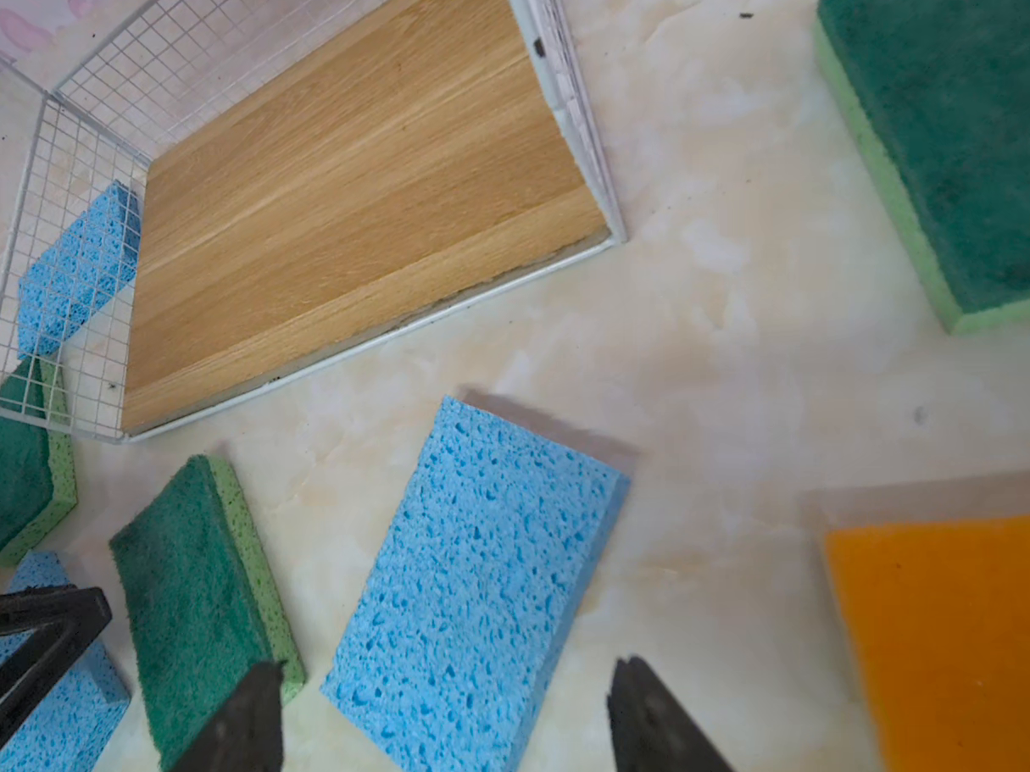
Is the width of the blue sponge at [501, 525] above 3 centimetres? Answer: yep
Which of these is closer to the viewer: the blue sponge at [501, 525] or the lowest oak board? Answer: the blue sponge
